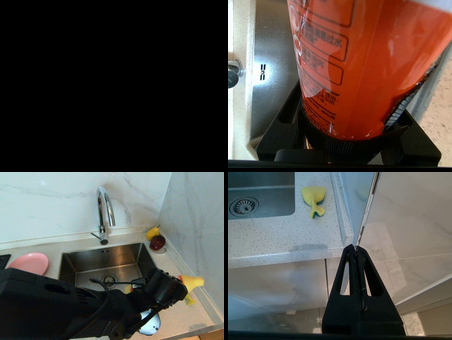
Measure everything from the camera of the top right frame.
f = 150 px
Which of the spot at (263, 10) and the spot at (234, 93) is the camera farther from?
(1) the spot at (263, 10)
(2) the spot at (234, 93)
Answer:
(2)
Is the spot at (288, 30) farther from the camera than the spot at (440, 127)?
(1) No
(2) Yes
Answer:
(2)
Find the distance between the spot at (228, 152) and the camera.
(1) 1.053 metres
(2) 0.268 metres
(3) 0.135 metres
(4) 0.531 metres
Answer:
(4)
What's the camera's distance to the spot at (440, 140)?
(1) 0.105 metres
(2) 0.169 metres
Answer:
(2)
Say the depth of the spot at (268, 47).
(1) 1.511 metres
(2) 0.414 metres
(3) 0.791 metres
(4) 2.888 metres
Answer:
(2)
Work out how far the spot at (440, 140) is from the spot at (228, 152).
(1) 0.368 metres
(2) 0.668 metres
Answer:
(2)
